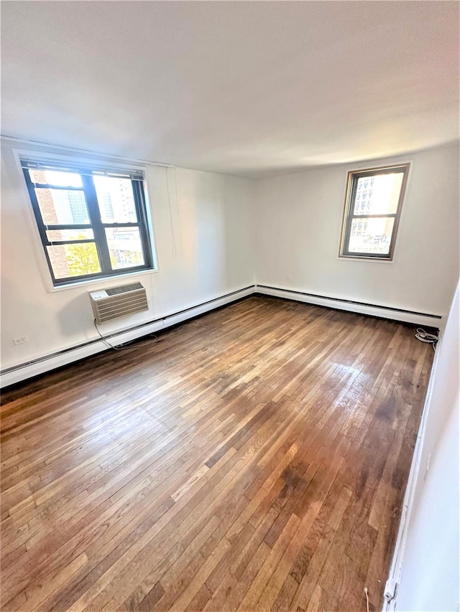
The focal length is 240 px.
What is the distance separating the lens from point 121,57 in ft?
3.67

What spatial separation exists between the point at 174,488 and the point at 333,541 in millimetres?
961

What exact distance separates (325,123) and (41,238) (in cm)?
297

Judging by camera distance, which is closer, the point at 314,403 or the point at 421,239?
the point at 314,403

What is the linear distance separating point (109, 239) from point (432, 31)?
3230 millimetres

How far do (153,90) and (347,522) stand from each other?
9.02 feet

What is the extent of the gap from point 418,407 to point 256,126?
2840 mm

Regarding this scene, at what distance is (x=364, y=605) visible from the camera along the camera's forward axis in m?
1.06

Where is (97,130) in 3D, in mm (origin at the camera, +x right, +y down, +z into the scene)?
(-1127, -1491, 2035)

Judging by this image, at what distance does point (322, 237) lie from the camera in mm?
4281

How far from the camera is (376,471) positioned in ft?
5.36

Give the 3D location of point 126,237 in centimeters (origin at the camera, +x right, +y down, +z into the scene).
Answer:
(-142, -95, 329)

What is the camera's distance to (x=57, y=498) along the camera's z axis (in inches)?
60.2

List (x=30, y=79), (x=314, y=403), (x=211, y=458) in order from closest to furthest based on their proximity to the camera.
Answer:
1. (x=30, y=79)
2. (x=211, y=458)
3. (x=314, y=403)

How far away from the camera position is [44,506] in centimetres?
148

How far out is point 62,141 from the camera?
2.30 meters

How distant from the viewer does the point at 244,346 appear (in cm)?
326

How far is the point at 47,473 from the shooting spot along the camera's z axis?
1.68 meters

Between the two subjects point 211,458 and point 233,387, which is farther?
point 233,387

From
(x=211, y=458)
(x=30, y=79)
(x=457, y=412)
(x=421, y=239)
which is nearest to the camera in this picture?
(x=457, y=412)

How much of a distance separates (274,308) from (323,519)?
11.3 feet

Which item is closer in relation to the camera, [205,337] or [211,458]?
[211,458]

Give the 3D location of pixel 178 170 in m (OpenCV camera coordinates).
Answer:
(-0.77, -2.02, 3.57)
